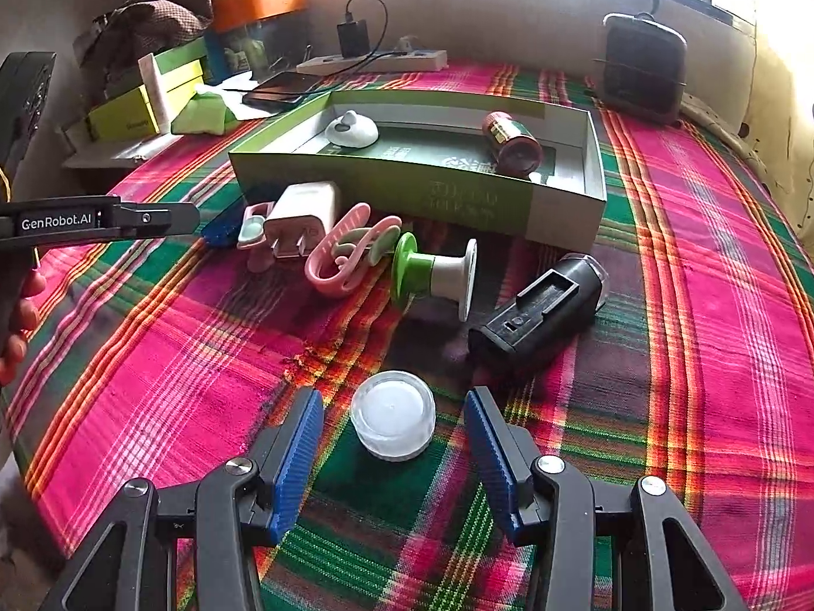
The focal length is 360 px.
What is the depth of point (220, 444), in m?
0.123
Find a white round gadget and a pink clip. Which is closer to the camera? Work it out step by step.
White round gadget: at (394, 405), depth ≈ 11.3 cm
Pink clip: at (332, 281), depth ≈ 15.4 cm
Comparison: 11.3 < 15.4
Closer to the camera: white round gadget
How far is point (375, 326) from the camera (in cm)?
15.5
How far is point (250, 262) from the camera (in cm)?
18.7
